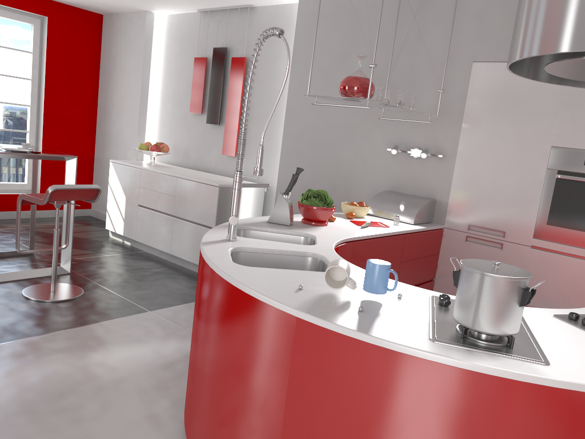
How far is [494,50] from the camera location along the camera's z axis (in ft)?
11.1

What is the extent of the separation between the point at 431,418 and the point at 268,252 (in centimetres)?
108

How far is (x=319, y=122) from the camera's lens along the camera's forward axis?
4.35 metres

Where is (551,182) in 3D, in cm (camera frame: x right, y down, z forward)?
(164, -24, 321)

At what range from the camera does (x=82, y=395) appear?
8.17 ft

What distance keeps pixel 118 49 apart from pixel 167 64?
78 centimetres

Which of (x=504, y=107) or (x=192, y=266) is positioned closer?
(x=504, y=107)

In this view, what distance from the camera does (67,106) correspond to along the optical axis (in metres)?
6.32

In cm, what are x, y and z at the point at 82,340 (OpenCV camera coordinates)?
(-128, 74, 309)

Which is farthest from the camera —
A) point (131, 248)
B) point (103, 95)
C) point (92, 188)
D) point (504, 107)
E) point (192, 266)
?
point (103, 95)

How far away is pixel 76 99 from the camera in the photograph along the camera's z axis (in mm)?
6393

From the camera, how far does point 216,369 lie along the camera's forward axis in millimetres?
1791

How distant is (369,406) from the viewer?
136cm

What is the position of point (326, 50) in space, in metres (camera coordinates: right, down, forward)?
(0.29, -1.43, 4.27)

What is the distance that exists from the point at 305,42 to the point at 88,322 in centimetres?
286

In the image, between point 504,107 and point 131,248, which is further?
point 131,248

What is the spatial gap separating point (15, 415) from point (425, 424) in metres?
1.88

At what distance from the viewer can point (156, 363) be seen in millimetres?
2914

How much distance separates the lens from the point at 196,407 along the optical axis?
1.96 m

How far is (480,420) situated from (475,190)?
250 centimetres

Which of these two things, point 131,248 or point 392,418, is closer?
point 392,418

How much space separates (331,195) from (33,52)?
420 cm

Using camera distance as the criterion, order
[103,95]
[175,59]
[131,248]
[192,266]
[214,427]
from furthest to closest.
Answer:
[103,95] > [175,59] > [131,248] > [192,266] > [214,427]
